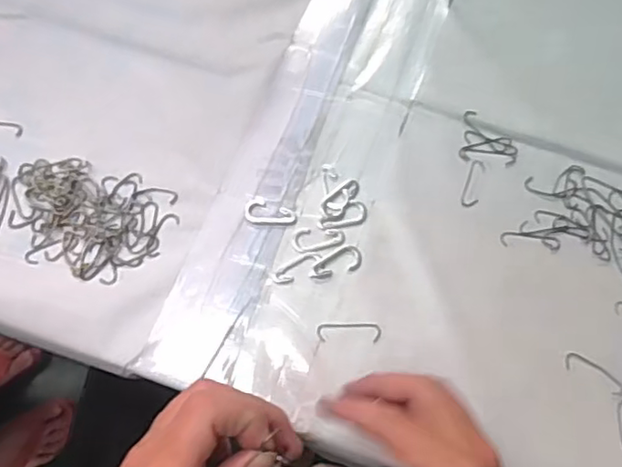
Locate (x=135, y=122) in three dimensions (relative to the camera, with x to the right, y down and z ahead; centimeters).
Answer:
(-13.4, -8.4, 46.2)

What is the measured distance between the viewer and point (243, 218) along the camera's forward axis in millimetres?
433

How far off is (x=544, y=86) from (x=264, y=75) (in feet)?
0.729

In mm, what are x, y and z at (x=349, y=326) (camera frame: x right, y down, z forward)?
(26, 63, 410)

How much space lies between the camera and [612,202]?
44.8 centimetres

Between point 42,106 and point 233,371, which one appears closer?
point 233,371

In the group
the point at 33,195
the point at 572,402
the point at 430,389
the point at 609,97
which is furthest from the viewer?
the point at 609,97

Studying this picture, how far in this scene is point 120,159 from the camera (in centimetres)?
45.1

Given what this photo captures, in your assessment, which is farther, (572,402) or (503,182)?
(503,182)

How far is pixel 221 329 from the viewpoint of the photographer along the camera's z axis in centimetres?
40.8

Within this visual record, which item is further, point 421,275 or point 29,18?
point 29,18

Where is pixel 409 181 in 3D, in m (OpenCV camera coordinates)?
(0.073, -0.039, 0.451)

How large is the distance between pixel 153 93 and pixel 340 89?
0.479ft

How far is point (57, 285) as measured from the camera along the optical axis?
16.35 inches

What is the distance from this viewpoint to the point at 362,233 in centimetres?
43.3

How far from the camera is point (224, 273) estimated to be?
16.51 inches

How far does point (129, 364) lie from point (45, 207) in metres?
0.131

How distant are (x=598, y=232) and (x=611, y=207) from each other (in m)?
0.024

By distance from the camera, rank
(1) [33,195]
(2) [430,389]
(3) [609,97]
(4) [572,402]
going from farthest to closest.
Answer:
1. (3) [609,97]
2. (1) [33,195]
3. (4) [572,402]
4. (2) [430,389]

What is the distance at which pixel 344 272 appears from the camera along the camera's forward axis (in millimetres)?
423

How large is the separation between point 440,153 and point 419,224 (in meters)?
0.062

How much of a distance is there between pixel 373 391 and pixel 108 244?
0.219m

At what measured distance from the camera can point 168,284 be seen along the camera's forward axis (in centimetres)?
41.7
